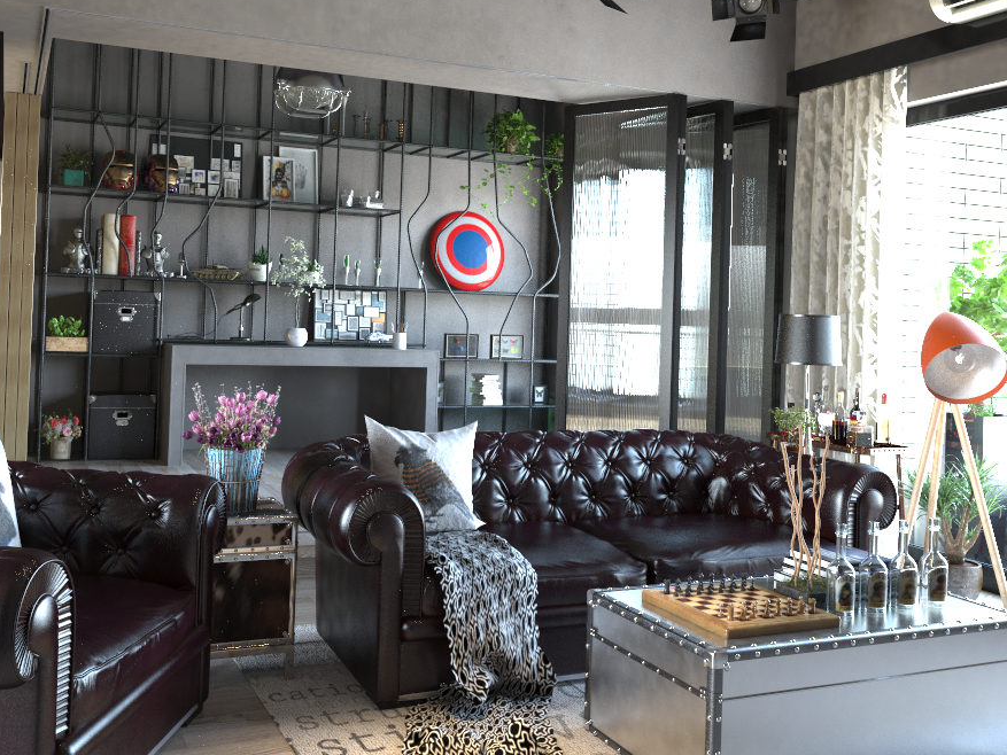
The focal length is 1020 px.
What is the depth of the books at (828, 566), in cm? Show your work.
Endpoints: (782, 568), (888, 566)
True size ≈ 37.2 cm
Size in the image = √((888 - 782)² + (568 - 566)²) = 106 px
Distance = focal length · true size / size in the image = 1020 · 37.2 / 106 = 358.0 cm
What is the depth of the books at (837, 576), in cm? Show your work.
Endpoints: (775, 584), (889, 578)
True size ≈ 39.8 cm
Size in the image = √((889 - 775)² + (584 - 578)²) = 114 px
Distance = focal length · true size / size in the image = 1020 · 39.8 / 114 = 356.1 cm
